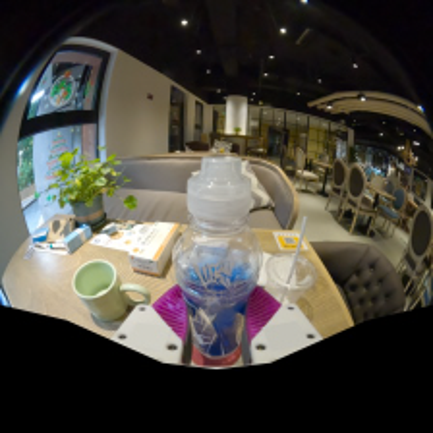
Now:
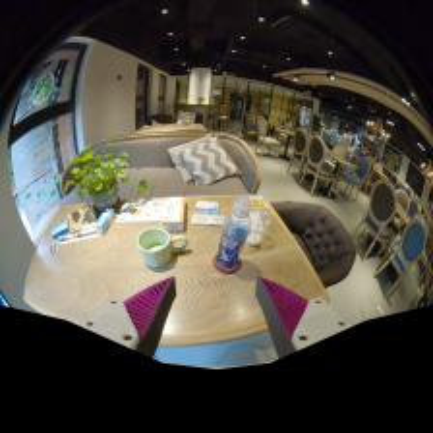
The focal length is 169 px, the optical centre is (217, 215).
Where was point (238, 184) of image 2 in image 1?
[270, 218]
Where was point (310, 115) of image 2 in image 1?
[345, 147]
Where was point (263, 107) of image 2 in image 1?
[300, 140]
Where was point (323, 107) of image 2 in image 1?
[357, 138]
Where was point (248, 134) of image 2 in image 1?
[286, 169]
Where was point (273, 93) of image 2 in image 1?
[309, 126]
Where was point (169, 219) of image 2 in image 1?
[138, 253]
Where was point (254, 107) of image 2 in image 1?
[291, 141]
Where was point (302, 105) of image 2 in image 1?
[338, 138]
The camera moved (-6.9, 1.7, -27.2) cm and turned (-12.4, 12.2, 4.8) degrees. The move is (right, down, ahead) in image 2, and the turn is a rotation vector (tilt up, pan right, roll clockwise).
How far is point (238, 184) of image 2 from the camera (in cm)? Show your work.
Same point in image 1: (270, 218)
Lens distortion: small
Corrected for the turn = (270, 218) rotated by (12.4, -12.2, -4.8) degrees = (232, 179)
Shift in x = 232 - 238 = -6 px, too small to triangulate
Depth by eye: about 141.3 cm
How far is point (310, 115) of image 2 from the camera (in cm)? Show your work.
Same point in image 1: (345, 147)
Lens distortion: too large to triangulate
Depth by eye: about 494.2 cm
